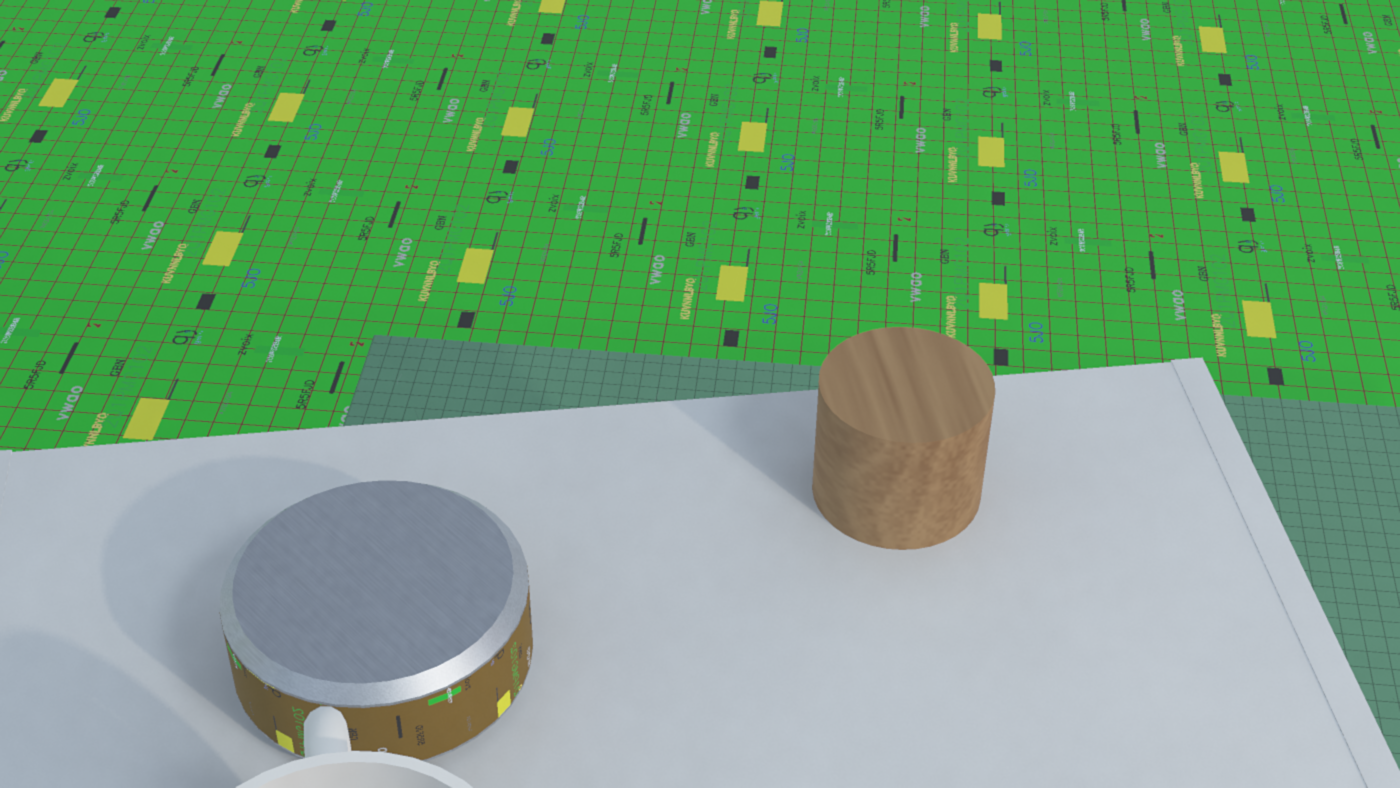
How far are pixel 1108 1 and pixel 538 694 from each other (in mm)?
2309

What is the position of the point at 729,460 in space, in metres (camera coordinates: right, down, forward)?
(0.009, 0.021, 0.656)

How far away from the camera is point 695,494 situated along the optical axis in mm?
644

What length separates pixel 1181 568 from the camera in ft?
2.040

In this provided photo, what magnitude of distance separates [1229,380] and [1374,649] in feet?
3.681

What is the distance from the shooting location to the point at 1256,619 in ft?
1.990

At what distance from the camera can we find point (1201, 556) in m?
0.626

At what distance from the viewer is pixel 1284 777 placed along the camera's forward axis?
0.563 m

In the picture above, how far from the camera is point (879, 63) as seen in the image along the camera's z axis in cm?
261.2

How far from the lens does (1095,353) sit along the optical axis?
86.13 inches

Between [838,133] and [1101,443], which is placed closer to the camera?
[1101,443]

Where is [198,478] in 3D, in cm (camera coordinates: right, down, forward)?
(-15.8, 2.7, 64.8)

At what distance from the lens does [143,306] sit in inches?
87.90

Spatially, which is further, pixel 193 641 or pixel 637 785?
pixel 193 641

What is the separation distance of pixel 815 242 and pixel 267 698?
1.814 m

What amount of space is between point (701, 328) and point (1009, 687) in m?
1.637

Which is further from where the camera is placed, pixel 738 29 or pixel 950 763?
pixel 738 29

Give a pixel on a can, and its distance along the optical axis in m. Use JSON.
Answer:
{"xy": [380, 618], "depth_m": 0.557}
